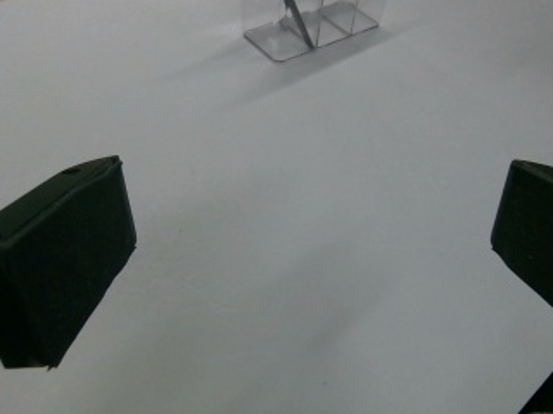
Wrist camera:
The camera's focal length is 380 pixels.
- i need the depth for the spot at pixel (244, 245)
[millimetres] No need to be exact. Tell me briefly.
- It's roughly 216 millimeters from the lens.
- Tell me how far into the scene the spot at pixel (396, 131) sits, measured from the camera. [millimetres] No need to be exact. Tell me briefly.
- Roughly 277 millimeters from the viewpoint.
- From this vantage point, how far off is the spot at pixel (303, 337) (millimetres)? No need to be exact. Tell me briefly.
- About 186 millimeters.
